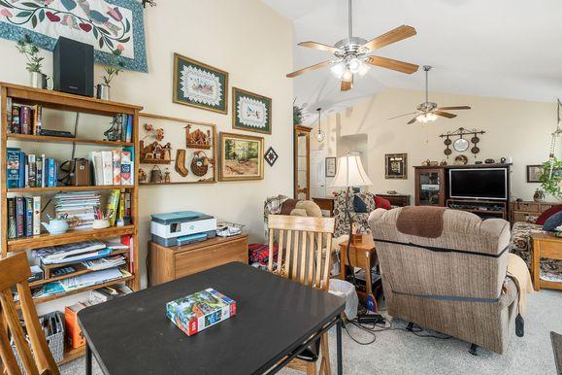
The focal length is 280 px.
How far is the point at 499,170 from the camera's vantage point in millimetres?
5660

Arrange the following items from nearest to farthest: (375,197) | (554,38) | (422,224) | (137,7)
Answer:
(422,224), (137,7), (554,38), (375,197)

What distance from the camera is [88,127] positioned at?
2187 mm

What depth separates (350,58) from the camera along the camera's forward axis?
264 cm

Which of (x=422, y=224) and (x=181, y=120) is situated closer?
(x=422, y=224)

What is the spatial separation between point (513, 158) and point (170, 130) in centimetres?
661

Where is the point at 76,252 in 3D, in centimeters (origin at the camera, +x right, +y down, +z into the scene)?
(-137, 43, 191)

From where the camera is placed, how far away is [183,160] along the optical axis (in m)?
2.80

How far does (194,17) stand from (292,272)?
266cm

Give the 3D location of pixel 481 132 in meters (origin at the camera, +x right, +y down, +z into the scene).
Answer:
(4.36, -1.19, 6.10)

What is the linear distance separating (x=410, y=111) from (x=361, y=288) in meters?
5.48

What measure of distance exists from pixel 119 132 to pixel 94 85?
421 millimetres

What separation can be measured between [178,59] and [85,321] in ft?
7.83

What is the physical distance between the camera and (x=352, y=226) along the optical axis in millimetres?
2798

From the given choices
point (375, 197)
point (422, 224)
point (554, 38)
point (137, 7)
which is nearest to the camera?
point (422, 224)

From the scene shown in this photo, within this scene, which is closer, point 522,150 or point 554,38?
point 554,38

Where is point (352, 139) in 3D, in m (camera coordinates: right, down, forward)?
(2.19, -1.46, 8.63)

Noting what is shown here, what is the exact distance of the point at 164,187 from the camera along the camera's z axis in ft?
8.77

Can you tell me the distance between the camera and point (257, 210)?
3653mm

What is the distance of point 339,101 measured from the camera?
7.45 meters

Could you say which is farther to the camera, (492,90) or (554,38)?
(492,90)

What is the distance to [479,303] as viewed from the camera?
5.82 feet

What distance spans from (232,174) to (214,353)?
2523 mm
